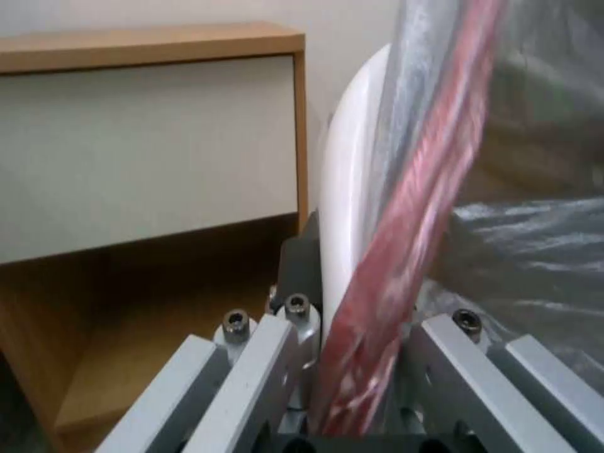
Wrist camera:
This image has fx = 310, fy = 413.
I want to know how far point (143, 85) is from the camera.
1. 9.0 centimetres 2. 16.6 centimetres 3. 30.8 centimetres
3
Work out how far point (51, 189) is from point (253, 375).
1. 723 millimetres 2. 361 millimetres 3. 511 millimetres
2
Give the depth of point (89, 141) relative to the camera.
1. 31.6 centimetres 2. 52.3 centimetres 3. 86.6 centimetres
1
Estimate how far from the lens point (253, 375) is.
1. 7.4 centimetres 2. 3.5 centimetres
1
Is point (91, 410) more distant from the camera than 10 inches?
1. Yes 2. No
1
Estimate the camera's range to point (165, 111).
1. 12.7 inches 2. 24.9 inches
1
